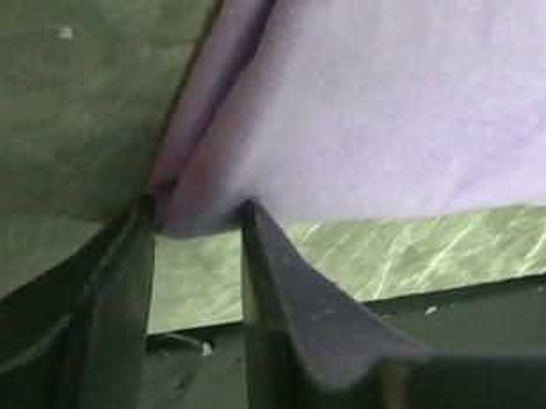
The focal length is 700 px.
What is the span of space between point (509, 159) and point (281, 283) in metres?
0.122

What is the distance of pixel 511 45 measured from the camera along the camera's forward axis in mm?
169

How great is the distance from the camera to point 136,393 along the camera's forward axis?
135 mm

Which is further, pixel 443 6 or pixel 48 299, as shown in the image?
pixel 443 6

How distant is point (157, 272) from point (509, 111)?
0.100 meters

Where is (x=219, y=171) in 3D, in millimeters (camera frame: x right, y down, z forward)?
(-11, -7, 143)

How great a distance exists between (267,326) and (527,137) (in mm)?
136

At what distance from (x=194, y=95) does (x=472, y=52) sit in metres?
0.069

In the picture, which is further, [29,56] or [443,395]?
[29,56]

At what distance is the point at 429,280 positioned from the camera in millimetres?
254

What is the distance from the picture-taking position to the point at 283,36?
0.129 m

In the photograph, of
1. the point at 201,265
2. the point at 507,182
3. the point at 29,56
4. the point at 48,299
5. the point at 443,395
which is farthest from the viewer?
the point at 507,182

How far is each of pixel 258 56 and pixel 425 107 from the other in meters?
0.052

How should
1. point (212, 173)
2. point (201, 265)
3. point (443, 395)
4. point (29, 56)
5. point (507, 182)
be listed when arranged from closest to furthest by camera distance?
point (443, 395)
point (29, 56)
point (212, 173)
point (201, 265)
point (507, 182)

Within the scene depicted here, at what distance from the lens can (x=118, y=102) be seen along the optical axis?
0.127m

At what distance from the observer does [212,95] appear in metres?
0.135

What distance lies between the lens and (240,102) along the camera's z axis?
135mm

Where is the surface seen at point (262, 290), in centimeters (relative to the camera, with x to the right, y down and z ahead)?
(-0.2, 1.2, 9.8)

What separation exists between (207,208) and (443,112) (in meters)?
0.064

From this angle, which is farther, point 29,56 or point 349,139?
point 349,139

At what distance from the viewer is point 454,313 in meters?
0.283

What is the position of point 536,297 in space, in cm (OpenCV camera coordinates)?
(11.7, 4.1, 32.4)

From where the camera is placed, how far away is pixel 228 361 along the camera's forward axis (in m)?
0.208
